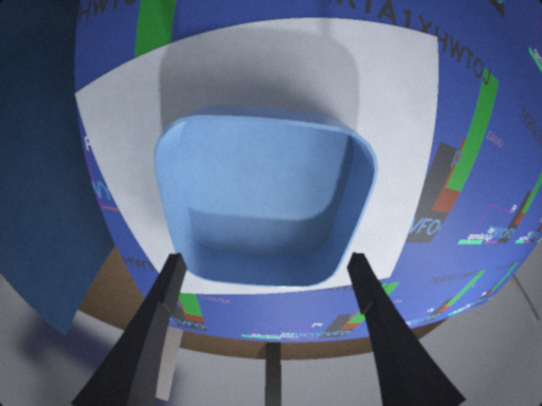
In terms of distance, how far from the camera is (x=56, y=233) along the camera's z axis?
12.76 inches

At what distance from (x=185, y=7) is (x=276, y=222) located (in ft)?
0.722

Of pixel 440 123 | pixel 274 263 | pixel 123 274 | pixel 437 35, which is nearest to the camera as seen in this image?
pixel 437 35

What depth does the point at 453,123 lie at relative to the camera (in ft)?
0.488

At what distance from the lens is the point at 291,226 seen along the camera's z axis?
0.719 feet

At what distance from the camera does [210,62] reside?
133 millimetres

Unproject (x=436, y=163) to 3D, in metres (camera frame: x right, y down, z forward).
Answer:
(0.182, -0.043, 0.176)

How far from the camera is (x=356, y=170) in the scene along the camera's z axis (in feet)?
0.552

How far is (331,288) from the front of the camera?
29.6 centimetres

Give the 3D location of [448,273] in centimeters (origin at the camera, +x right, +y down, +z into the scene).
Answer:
(36.1, 14.3, 30.1)

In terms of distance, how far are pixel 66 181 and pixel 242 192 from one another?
1.725 feet

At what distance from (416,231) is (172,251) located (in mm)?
327

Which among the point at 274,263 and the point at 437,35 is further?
the point at 274,263

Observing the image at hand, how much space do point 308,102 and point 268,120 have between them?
0.057 meters

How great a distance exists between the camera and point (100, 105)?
0.142 meters

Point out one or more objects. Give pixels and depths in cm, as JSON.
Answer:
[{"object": "tray", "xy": [263, 194], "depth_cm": 19.7}]

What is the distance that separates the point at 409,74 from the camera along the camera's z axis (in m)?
0.129

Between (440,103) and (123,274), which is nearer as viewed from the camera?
(440,103)
